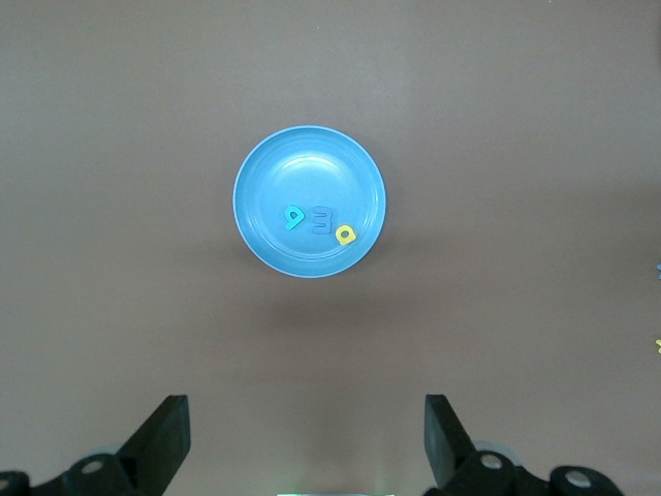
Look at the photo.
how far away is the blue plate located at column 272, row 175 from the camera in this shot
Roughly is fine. 53 centimetres.
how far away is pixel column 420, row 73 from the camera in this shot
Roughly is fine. 51 centimetres.
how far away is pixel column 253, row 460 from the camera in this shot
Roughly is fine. 64 centimetres.
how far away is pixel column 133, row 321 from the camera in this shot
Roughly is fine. 58 centimetres.
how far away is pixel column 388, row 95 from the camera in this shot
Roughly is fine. 51 centimetres.
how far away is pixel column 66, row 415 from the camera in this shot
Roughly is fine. 62 centimetres.
